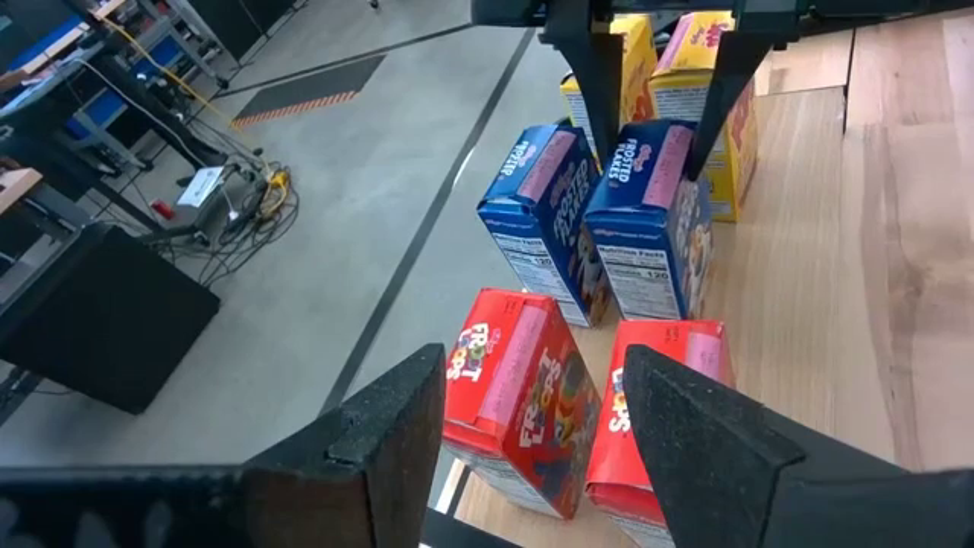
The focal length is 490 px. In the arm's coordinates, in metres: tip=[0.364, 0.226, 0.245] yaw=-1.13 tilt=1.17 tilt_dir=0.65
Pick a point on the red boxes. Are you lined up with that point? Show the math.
Red boxes: pixel (518, 398)
Going straight down, the gripper lands at: (627, 489)
Offset right in the picture ≈ -0.038 m
Offset up in the picture ≈ 0.044 m
Picture right, in the arm's axes = (cos(yaw), sin(yaw)) = (cos(-1.13), sin(-1.13)) = (0.427, -0.904)
Picture up, in the arm's axes = (-sin(yaw), cos(yaw)) = (0.904, 0.427)
Move = offset right × picture right + offset up × picture up = -0.038 × (0.427, -0.904) + 0.044 × (0.904, 0.427) = (0.024, 0.053) m
New position = tip + move = (0.364, 0.226) + (0.024, 0.053) = (0.388, 0.279) m
Distance to move = √(0.024² + 0.053²) = 0.058 m
Lined up (within 0.02 m)? 0.058 ≥ 0.02, so no
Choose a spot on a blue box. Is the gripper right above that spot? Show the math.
Blue box: pixel (649, 198)
Going straight down, the gripper lands at: (627, 489)
Offset right in the picture ≈ 0.037 m
Offset up in the picture ≈ 0.125 m
Picture right, in the arm's axes = (cos(yaw), sin(yaw)) = (cos(-1.13), sin(-1.13)) = (0.427, -0.904)
Picture up, in the arm's axes = (-sin(yaw), cos(yaw)) = (0.904, 0.427)
Move = offset right × picture right + offset up × picture up = 0.037 × (0.427, -0.904) + 0.125 × (0.904, 0.427) = (0.129, 0.020) m
New position = tip + move = (0.364, 0.226) + (0.129, 0.020) = (0.493, 0.246) m
Distance to move = √(0.129² + 0.020²) = 0.131 m
Lined up (within 0.02 m)? 0.131 ≥ 0.02, so no
